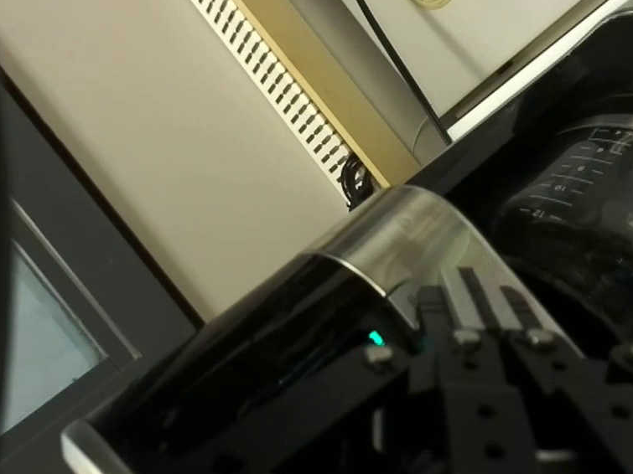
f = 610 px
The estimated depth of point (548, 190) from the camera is 28.5 cm.
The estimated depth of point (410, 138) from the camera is 68.4 cm.
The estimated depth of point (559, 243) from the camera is 26.9 cm.
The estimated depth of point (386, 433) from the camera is 11.9 cm.
